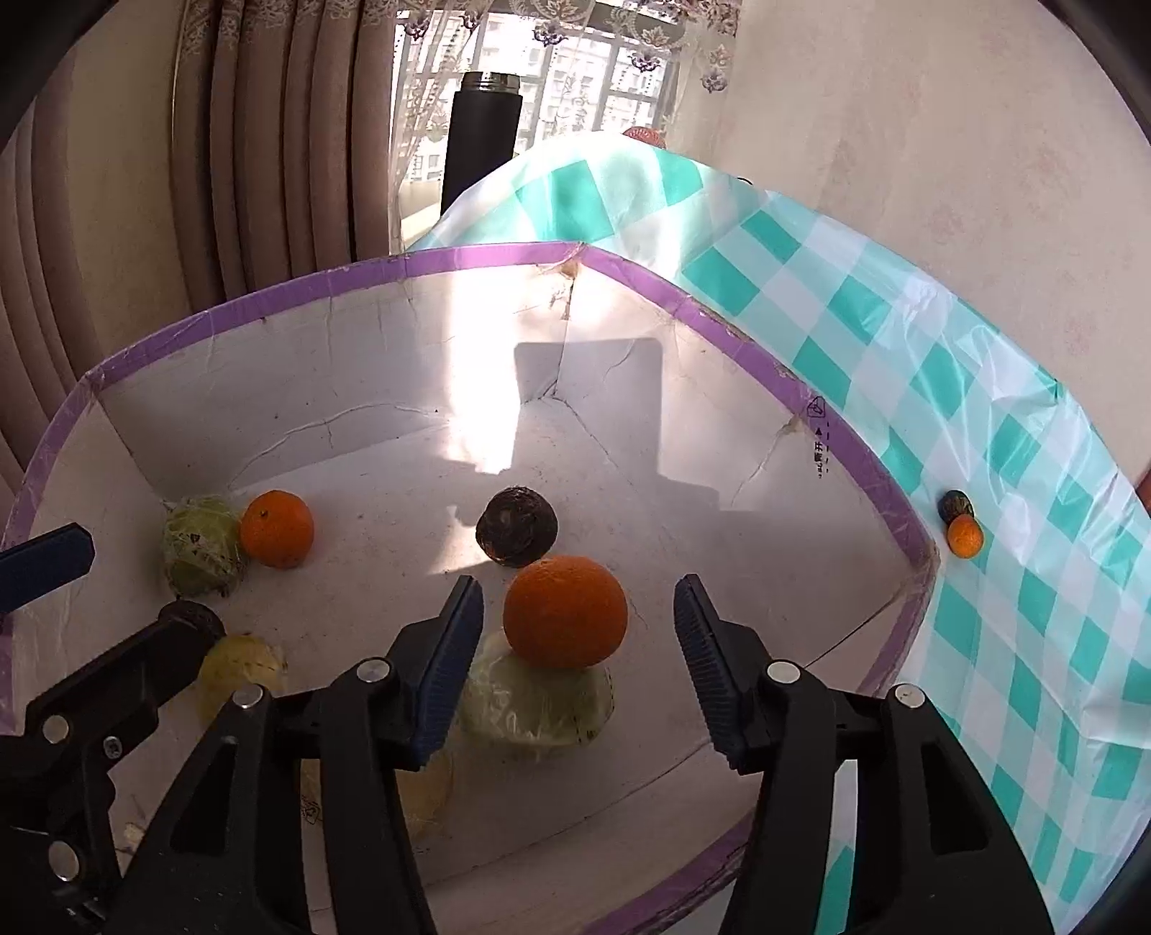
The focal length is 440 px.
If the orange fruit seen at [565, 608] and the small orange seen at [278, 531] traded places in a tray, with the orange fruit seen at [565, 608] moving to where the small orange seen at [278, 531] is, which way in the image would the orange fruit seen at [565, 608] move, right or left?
Left.
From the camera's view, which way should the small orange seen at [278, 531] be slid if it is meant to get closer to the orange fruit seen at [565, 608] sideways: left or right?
Right.
